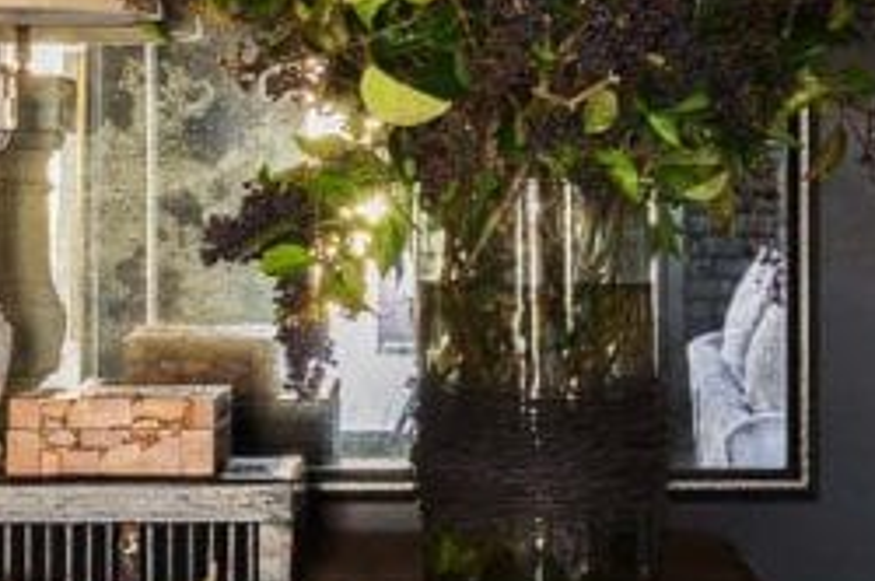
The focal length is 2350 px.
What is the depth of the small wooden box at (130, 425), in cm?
211.3
